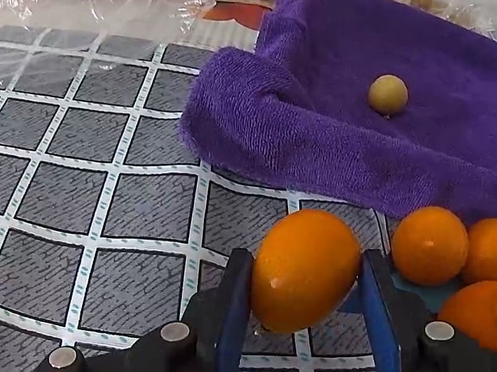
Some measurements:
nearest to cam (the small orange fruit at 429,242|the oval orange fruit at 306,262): The oval orange fruit.
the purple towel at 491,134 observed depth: 25.3 centimetres.
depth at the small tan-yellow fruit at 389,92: 22.1 centimetres.
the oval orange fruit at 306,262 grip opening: 3.9 centimetres.
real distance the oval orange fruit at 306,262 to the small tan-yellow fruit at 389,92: 14.5 centimetres.
